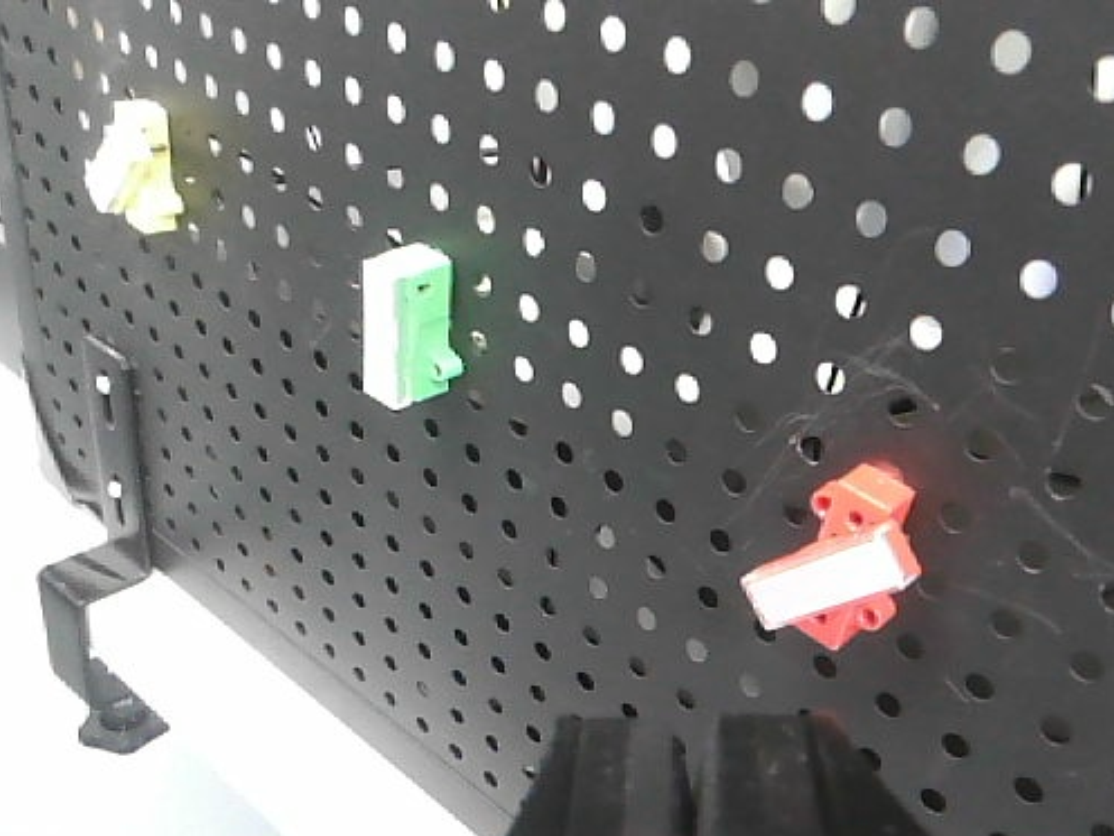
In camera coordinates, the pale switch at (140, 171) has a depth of 32.7 cm.
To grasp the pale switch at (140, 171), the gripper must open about 2.6 cm.
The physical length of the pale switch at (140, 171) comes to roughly 3.8 cm.
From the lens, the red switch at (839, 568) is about 21.5 cm away.
